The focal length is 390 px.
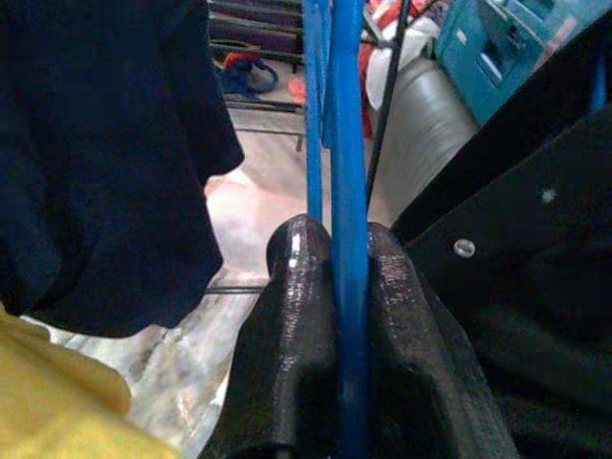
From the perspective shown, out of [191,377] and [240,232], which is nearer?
[191,377]

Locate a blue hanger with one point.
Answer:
(345, 115)

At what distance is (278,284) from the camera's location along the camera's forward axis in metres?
0.067

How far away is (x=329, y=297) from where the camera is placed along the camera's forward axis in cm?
6.6

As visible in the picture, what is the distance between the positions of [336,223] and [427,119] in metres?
0.790

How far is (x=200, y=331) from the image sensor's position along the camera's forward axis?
2.756 ft

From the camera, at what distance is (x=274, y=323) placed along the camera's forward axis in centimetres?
6.0

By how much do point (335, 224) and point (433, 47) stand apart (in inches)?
38.15

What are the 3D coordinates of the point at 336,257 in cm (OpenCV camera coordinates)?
(0.5, 0.6, 6.9)

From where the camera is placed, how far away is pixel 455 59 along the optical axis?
79.5 cm

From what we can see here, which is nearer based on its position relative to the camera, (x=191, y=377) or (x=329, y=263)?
(x=329, y=263)

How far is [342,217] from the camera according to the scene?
0.069m

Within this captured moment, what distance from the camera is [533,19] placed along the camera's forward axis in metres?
0.585

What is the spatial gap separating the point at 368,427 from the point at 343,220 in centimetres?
3.4

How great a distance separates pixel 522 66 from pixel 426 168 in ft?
0.785

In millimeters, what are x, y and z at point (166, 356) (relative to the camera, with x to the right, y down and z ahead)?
(-287, 267, 796)

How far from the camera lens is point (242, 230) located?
1.025 m

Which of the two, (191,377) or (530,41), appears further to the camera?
(191,377)
